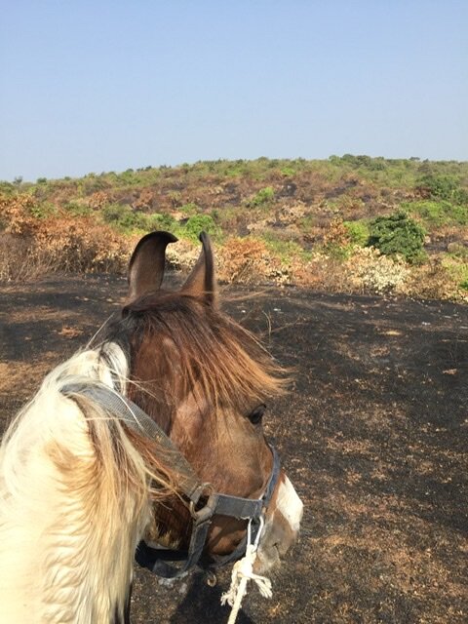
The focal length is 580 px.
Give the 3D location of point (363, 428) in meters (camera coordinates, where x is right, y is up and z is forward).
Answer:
(1.22, -1.10, 5.46)

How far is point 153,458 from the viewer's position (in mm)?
1138

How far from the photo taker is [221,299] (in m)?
1.52

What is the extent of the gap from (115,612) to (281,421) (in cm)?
428

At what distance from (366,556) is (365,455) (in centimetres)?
148

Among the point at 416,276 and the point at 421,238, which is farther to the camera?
the point at 421,238

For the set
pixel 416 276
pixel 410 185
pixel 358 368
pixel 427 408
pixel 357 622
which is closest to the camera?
pixel 357 622

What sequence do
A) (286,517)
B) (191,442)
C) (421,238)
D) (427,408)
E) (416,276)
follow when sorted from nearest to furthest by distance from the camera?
1. (191,442)
2. (286,517)
3. (427,408)
4. (416,276)
5. (421,238)

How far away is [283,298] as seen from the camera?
1003 cm

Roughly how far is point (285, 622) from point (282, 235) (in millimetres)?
20574

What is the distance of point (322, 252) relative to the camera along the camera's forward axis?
15.8 m

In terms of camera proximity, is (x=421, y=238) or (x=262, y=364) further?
(x=421, y=238)

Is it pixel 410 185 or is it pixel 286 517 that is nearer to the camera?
pixel 286 517

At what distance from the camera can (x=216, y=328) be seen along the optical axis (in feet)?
4.32

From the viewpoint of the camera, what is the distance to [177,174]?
41.2 metres

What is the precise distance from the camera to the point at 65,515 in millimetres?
1007

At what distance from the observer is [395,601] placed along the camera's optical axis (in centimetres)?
310

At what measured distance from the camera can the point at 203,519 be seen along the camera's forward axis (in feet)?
4.27

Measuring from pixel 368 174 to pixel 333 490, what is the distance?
34243mm

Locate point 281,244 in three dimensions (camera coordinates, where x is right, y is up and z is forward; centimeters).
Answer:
(160, 229, 1955)

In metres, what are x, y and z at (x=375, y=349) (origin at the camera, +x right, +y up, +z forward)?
(1.86, -0.49, 7.58)

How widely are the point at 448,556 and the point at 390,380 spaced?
10.4 feet

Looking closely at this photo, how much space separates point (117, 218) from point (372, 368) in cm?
1887
